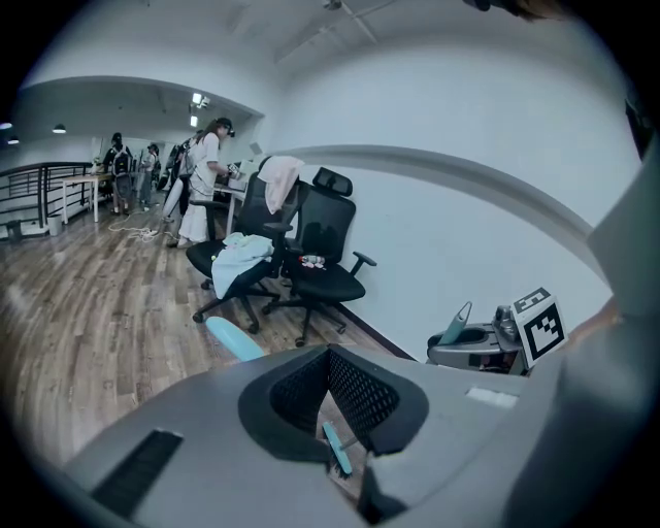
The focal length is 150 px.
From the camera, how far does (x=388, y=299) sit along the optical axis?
1203mm

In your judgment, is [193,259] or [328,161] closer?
[193,259]

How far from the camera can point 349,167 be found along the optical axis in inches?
53.47

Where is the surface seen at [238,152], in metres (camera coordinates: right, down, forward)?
(-2.087, -2.652, 2.871)

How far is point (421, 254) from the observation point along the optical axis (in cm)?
101.9

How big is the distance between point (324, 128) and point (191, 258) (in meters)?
1.702

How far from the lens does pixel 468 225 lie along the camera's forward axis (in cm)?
79.3

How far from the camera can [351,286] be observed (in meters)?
1.073

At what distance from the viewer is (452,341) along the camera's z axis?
0.597 feet

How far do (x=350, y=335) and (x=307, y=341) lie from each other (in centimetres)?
38.5

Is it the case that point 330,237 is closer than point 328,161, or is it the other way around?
point 330,237

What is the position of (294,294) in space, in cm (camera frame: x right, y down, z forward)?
(-33.4, 28.4, 150.5)

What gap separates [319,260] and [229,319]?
807 mm

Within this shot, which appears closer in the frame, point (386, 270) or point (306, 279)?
point (306, 279)

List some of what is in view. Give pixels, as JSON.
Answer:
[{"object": "teal grip", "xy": [231, 337]}]

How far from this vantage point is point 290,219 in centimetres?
106.5

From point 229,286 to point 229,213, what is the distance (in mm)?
1944

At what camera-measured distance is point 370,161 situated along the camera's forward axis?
3.967 ft
